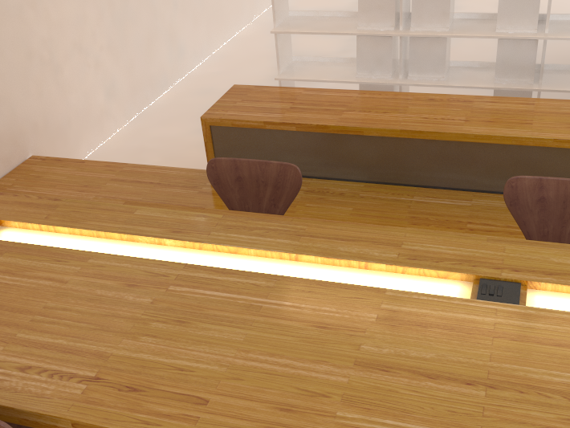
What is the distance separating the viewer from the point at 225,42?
24.1ft

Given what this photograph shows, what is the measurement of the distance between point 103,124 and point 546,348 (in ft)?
14.9

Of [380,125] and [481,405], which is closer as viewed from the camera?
[481,405]

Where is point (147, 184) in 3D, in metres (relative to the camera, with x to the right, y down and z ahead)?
(-0.80, -0.17, 4.15)

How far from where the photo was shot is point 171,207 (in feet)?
8.65

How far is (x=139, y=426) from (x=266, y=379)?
25 centimetres

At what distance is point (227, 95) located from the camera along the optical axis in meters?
4.34

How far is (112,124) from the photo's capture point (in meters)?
5.51

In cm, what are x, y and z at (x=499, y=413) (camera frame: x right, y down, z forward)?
(38, 35, 124)

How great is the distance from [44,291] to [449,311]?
93cm

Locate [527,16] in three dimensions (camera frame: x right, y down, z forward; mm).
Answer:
(1492, -1215, 4411)

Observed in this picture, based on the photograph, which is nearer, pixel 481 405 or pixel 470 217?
pixel 481 405

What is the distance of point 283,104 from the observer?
415cm

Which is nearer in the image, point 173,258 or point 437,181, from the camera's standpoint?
point 173,258

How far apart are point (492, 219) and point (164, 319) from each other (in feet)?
7.75

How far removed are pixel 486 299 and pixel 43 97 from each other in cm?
388

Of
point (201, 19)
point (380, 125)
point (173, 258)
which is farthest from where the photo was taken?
point (201, 19)

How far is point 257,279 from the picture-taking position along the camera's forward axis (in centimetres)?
166

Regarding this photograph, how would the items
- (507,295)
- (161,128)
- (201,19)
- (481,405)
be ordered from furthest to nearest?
(201,19) > (161,128) > (507,295) > (481,405)

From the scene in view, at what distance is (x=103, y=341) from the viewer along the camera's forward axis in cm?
151

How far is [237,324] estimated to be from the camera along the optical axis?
59.8 inches

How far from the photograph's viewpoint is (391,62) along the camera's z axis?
4.83m

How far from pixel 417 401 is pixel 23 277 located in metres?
1.01
